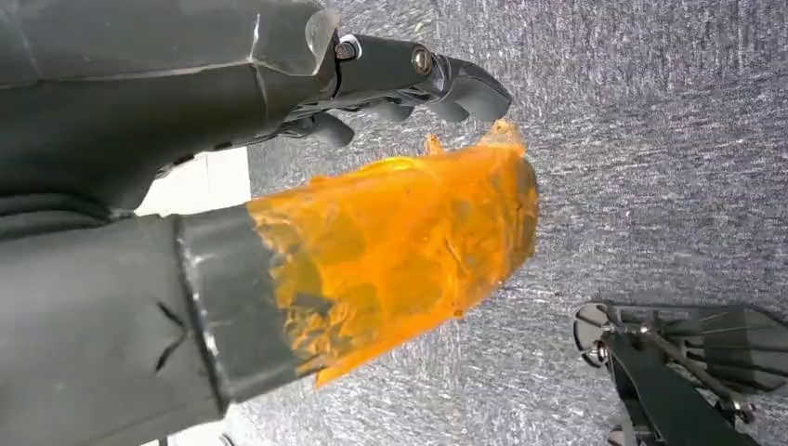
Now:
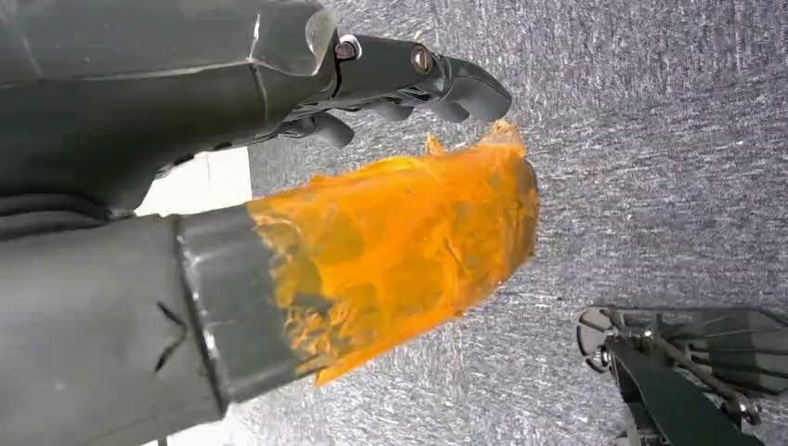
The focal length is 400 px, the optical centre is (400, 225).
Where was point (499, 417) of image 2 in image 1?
[496, 410]
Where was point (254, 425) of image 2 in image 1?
[251, 414]
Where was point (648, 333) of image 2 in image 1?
[644, 329]
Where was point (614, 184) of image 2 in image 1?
[613, 180]
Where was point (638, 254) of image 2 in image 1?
[636, 250]
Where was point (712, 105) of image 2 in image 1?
[713, 102]
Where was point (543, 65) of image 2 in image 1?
[544, 60]
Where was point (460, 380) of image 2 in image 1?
[457, 373]
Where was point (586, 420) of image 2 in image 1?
[582, 413]
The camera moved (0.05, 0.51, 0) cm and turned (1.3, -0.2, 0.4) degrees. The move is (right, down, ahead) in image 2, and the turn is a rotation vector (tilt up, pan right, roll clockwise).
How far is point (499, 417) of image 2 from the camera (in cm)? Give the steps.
Same point in image 1: (496, 410)
Lens distortion: small
Without the rotation = (496, 410) rotated by (-1.3, 0.2, -0.4) degrees = (500, 421)
Parallax in y = 421 − 417 = 4 px, too small to triangulate
Depth by eye ≈ 71.9 cm
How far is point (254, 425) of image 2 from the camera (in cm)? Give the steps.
Same point in image 1: (251, 414)
Lens distortion: small
Without the rotation = (251, 414) rotated by (-1.3, 0.2, -0.4) degrees = (252, 426)
Parallax in x = 252 − 254 = -2 px, too small to triangulate
Depth by eye ≈ 148.0 cm
